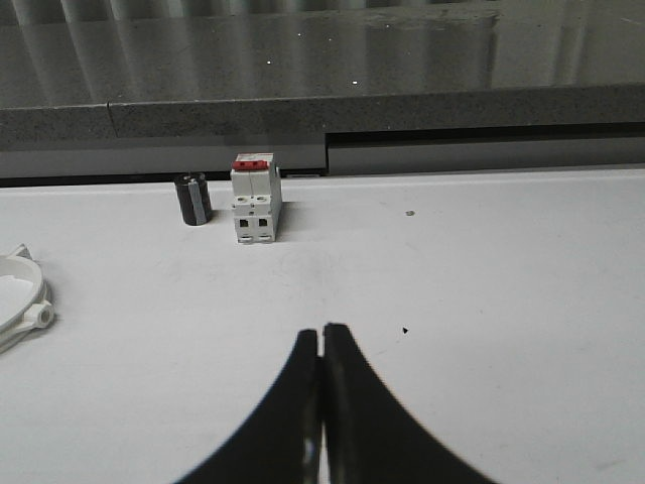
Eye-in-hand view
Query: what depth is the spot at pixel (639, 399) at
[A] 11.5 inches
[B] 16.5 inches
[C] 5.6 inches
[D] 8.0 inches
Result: [A]
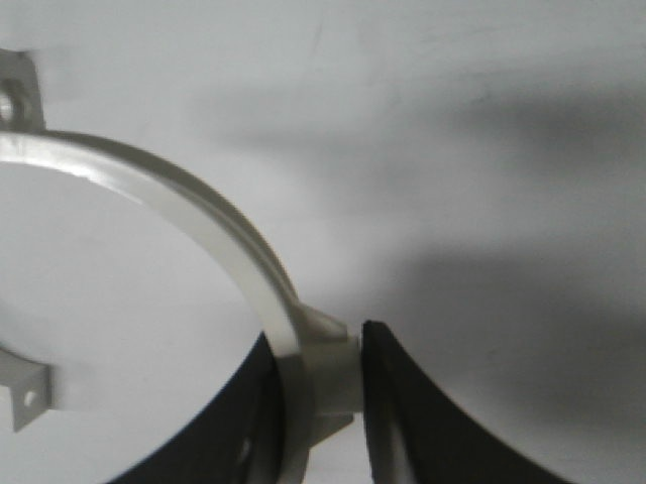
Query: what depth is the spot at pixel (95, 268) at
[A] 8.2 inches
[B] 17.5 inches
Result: [A]
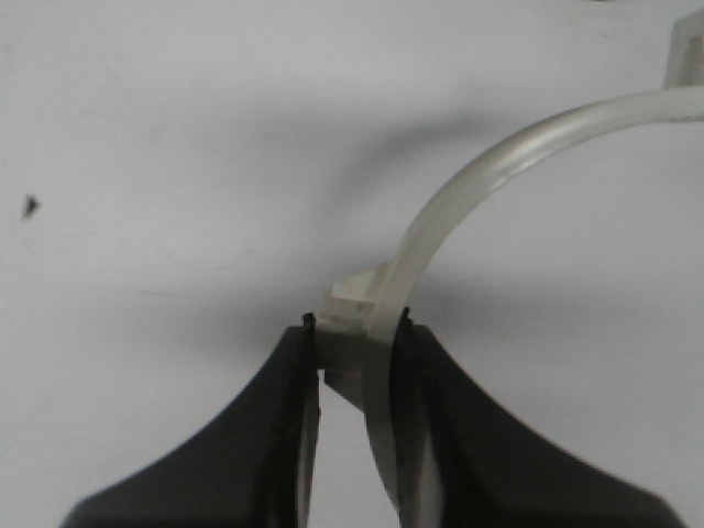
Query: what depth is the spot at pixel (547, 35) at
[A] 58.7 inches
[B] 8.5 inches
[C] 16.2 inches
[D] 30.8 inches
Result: [B]
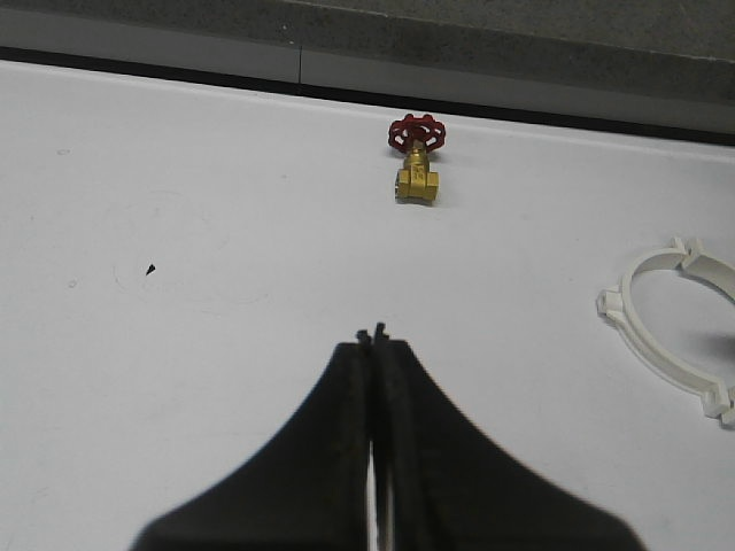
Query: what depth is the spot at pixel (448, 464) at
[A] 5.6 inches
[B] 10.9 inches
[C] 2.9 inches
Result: [C]
